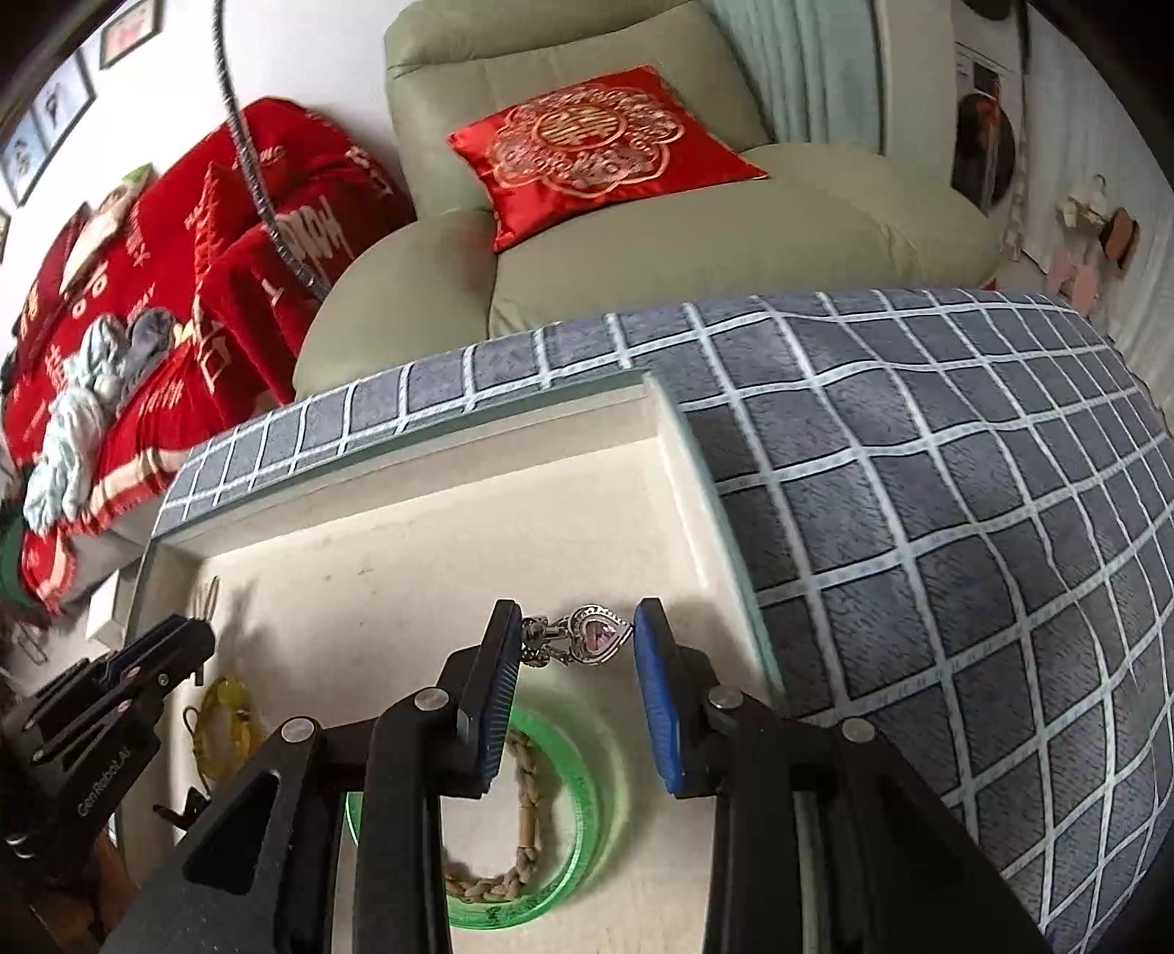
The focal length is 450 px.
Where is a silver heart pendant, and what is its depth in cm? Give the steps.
Location: (596, 630)
Endpoints: (574, 657), (611, 611)
Size in pixels = √((611 - 574)² + (657 - 611)²) = 59 px
Physical size ≈ 1.8 cm
Depth = focal length · physical size / size in pixels = 450 · 1.8 / 59 = 13.7 cm
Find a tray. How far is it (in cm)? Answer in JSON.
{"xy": [373, 564], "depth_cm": 16.9}
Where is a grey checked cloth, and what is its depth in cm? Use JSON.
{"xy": [943, 478], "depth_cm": 13.2}
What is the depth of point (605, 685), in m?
0.126
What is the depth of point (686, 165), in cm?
49.8
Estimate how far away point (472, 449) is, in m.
0.165
